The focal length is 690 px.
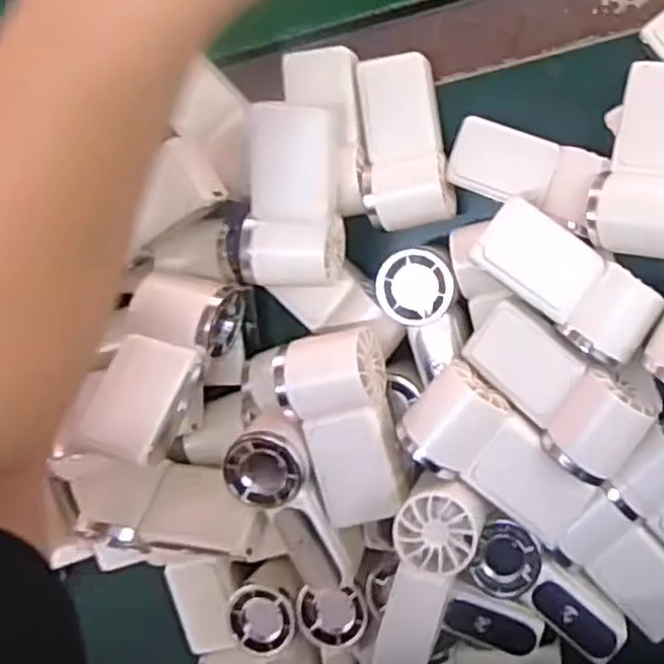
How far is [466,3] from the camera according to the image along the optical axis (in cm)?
37.1

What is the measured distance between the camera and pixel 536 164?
0.342 metres

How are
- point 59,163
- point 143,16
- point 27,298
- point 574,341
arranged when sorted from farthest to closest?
point 574,341, point 27,298, point 59,163, point 143,16

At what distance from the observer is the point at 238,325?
42.0 centimetres

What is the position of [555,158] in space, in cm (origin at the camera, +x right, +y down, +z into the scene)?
(11.4, -8.9, 33.7)

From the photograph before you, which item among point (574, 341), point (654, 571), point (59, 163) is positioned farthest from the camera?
point (654, 571)

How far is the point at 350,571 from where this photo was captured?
15.33 inches

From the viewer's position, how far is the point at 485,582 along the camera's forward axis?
37.1cm

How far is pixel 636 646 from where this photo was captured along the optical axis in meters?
0.371

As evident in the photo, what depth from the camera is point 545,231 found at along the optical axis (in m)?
0.317

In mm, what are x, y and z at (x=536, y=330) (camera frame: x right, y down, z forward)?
(100, 0, 330)

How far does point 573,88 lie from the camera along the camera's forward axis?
0.354 m

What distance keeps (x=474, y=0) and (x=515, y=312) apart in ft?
0.605

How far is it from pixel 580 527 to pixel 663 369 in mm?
105

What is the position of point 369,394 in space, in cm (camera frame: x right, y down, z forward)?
(2.1, 2.8, 35.1)

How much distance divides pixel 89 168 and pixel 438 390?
0.584 feet

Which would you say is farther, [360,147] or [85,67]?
[360,147]

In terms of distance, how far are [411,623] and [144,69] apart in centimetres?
26.8

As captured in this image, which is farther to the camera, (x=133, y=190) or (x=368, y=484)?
(x=368, y=484)

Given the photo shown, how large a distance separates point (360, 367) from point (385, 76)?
0.155m

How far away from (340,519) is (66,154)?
0.219m

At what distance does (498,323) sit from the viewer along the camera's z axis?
34.0 cm

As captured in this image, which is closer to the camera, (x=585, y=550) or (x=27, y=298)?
(x=27, y=298)
